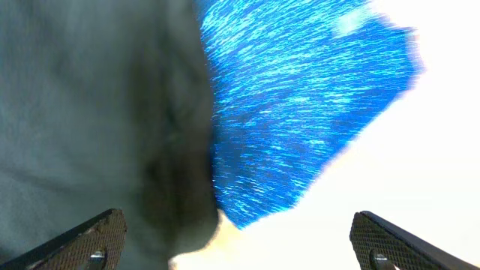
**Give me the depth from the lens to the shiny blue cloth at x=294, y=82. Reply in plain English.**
From the lens, the shiny blue cloth at x=294, y=82 is about 18.2 cm away.

